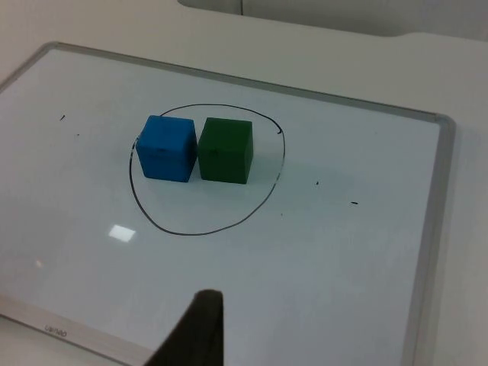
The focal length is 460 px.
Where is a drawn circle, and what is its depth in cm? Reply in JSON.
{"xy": [155, 186], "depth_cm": 51.0}
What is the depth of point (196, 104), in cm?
60.3
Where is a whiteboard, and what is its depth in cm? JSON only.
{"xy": [319, 274], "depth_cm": 42.8}
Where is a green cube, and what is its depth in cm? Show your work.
Position in the image: (226, 139)
Opposite edges: (222, 181), (228, 119)
Span in the image = √((228 - 222)² + (181 - 119)²) = 62 px
True span ≈ 6.6 cm
Depth = focal length × true span / span in the image = 460 × 6.6 / 62 = 49.0 cm
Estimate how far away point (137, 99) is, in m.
0.61
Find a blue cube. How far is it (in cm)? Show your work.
Position in the image: (166, 144)
Opposite edges: (162, 179), (170, 117)
Span in the image = √((170 - 162)² + (179 - 117)²) = 63 px
True span ≈ 6.8 cm
Depth = focal length × true span / span in the image = 460 × 6.8 / 63 = 49.7 cm
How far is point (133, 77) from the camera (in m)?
0.65
